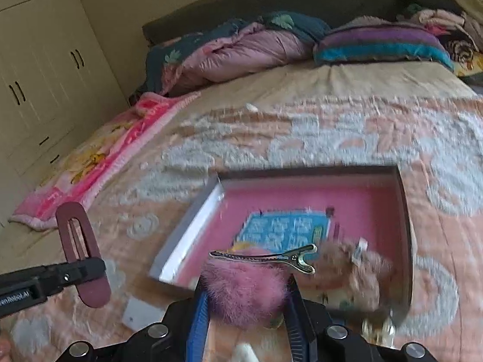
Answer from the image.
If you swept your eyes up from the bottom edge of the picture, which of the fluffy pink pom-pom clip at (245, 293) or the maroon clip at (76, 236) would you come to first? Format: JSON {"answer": "the fluffy pink pom-pom clip"}
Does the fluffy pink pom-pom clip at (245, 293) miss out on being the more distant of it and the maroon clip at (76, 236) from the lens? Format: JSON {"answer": "yes"}
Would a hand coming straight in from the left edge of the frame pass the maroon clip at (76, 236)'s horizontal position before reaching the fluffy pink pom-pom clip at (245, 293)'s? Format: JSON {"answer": "yes"}
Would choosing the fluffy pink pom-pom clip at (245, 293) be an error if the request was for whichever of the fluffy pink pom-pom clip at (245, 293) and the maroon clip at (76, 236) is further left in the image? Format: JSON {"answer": "yes"}
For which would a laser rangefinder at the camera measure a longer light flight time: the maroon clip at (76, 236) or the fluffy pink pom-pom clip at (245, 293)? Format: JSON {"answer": "the maroon clip"}
